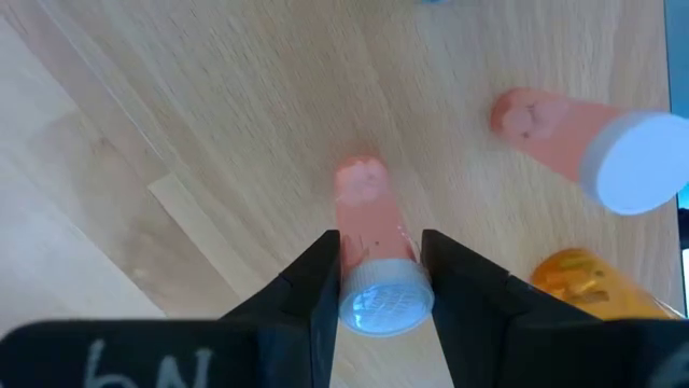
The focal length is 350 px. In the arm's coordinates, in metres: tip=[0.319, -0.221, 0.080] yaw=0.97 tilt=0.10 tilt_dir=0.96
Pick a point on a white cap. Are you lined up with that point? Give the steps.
White cap: at (635, 161)
Going straight down, the gripper lands at: (377, 251)
Offset right in the picture ≈ 0.059 m
Offset up in the picture ≈ 0.034 m
Picture right, in the arm's axes = (cos(yaw), sin(yaw)) = (cos(0.97), sin(0.97)) = (0.565, 0.825)
Picture up, in the arm's axes = (-sin(yaw), cos(yaw)) = (-0.825, 0.565)
Move = offset right × picture right + offset up × picture up = 0.059 × (0.565, 0.825) + 0.034 × (-0.825, 0.565) = (0.005, 0.068) m
Target = tip + move = (0.319, -0.221) + (0.005, 0.068) = (0.324, -0.153) m
Length of the move = √(0.005² + 0.068²) = 0.068 m
Lined up (within 0.02 m)? 0.068 ≥ 0.02, so no
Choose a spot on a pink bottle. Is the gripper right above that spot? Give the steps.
Pink bottle: at (616, 149)
Going straight down, the gripper lands at: (377, 251)
Offset right in the picture ≈ 0.054 m
Offset up in the picture ≈ 0.036 m
Picture right, in the arm's axes = (cos(yaw), sin(yaw)) = (cos(0.97), sin(0.97)) = (0.565, 0.825)
Picture up, in the arm's axes = (-sin(yaw), cos(yaw)) = (-0.825, 0.565)
Move = offset right × picture right + offset up × picture up = 0.054 × (0.565, 0.825) + 0.036 × (-0.825, 0.565) = (0.001, 0.065) m
Target = tip + move = (0.319, -0.221) + (0.001, 0.065) = (0.320, -0.156) m
Length of the move = √(0.001² + 0.065²) = 0.065 m
Lined up (within 0.02 m)? 0.065 ≥ 0.02, so no
